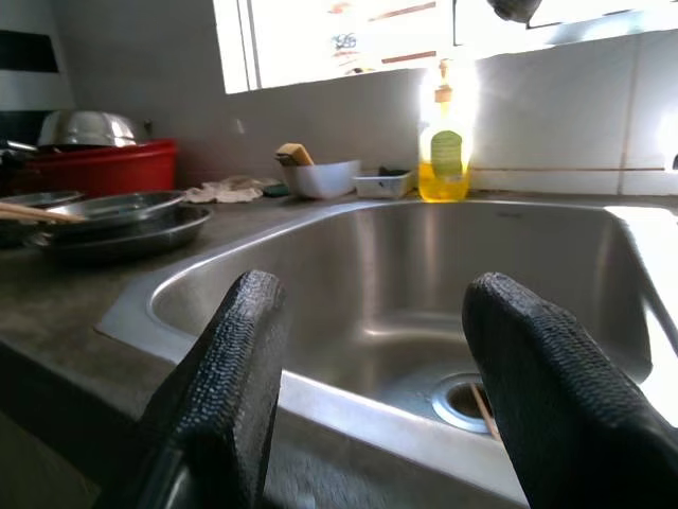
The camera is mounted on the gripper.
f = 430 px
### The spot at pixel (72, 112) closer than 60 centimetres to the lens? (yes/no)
No.

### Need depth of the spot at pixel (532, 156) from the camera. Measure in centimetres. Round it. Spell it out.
Fifty-eight centimetres.

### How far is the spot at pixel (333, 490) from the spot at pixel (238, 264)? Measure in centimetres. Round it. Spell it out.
Thirty-two centimetres.

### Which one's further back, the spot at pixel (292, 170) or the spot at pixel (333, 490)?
The spot at pixel (292, 170).

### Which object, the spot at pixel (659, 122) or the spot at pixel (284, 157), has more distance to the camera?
The spot at pixel (284, 157).

